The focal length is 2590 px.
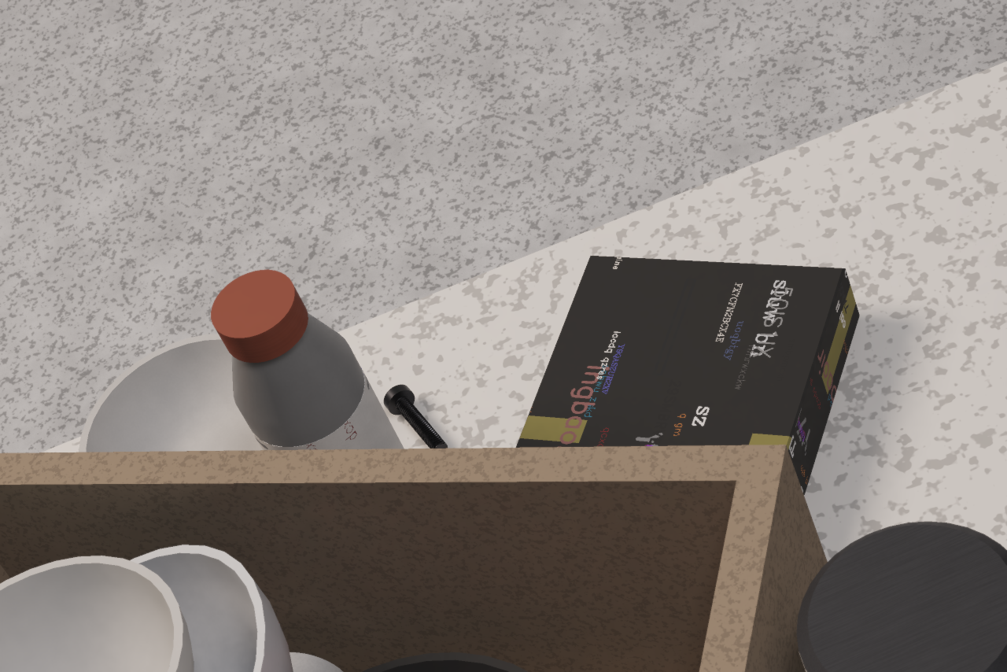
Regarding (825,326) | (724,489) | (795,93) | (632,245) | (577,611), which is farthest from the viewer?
(795,93)

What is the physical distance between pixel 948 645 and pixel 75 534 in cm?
31.2

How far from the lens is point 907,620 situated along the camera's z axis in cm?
70.8

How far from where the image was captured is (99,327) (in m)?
2.231

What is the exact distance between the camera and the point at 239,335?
85.6 centimetres

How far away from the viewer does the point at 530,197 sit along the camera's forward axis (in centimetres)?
217.7

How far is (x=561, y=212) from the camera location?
2.153 metres

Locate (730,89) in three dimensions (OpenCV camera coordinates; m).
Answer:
(0.192, -0.209, 2.189)

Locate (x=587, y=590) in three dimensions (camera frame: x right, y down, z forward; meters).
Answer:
(0.027, 0.081, 0.824)

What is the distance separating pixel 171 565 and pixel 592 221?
4.356 ft

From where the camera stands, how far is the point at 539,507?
0.794 meters

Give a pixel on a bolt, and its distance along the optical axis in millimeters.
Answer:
(405,407), 974 millimeters

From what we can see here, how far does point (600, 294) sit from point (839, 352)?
3.59 inches

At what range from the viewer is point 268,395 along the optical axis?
34.35 inches

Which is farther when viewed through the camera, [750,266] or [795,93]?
[795,93]

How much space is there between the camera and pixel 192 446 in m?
1.000

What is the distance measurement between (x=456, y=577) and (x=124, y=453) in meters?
0.116

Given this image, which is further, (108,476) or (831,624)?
(108,476)
